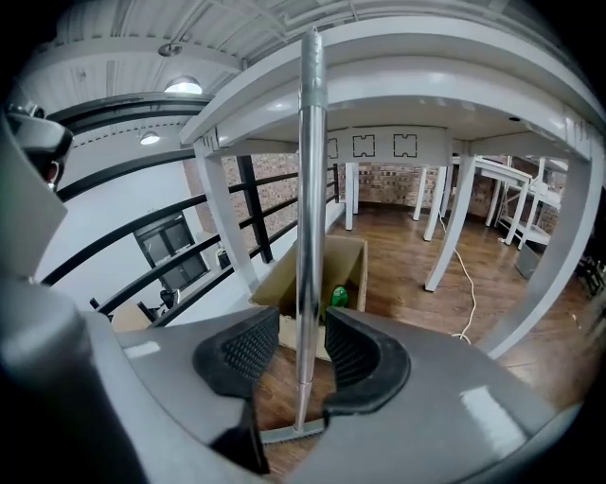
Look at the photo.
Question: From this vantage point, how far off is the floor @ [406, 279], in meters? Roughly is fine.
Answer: Around 0.68 meters.

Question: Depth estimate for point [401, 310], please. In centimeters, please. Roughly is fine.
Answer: Roughly 54 centimeters.

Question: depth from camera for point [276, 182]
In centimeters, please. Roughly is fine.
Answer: 231 centimeters from the camera.

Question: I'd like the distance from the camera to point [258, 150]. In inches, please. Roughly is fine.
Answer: Around 16 inches.

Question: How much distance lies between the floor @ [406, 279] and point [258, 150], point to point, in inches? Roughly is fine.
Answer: Approximately 36 inches.

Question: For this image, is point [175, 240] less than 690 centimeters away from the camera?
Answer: Yes

